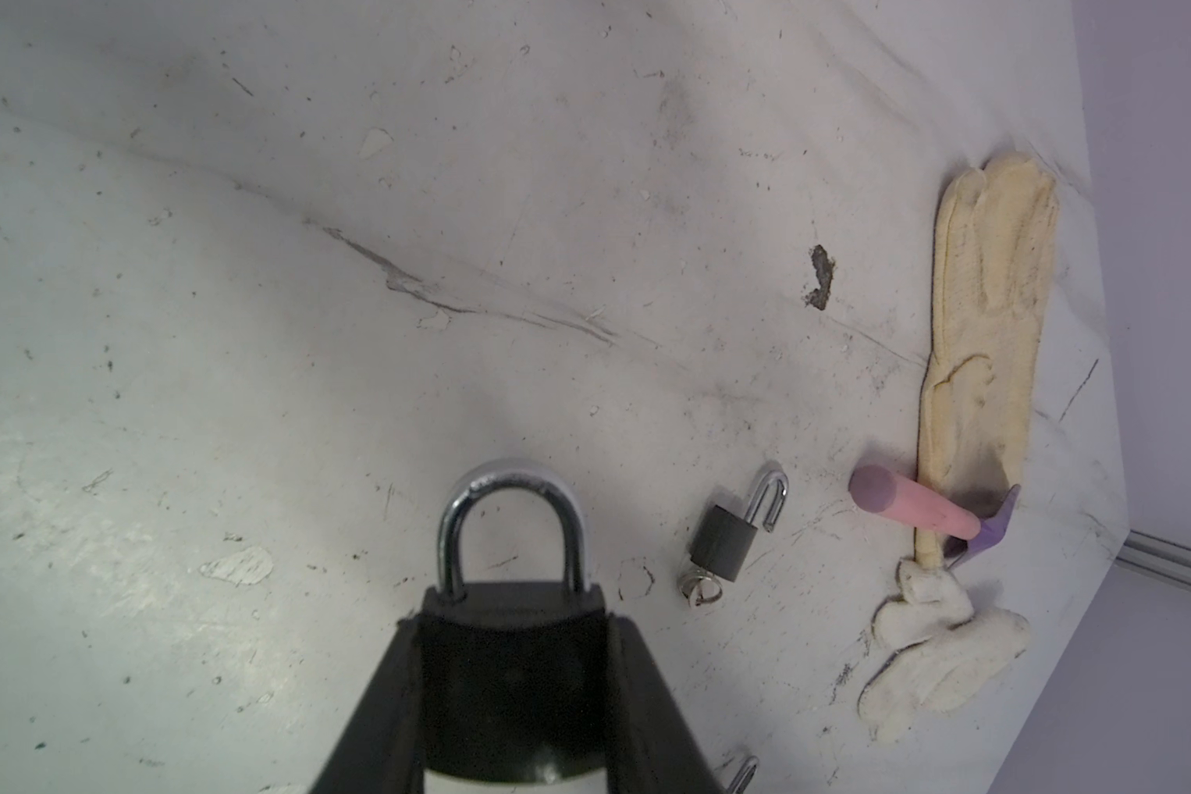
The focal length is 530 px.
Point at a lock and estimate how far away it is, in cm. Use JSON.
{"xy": [513, 639], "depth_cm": 8.5}
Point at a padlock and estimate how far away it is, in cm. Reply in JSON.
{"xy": [727, 534], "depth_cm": 25.2}
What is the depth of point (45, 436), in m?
0.138
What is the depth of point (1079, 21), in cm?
34.8
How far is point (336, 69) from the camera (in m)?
0.155
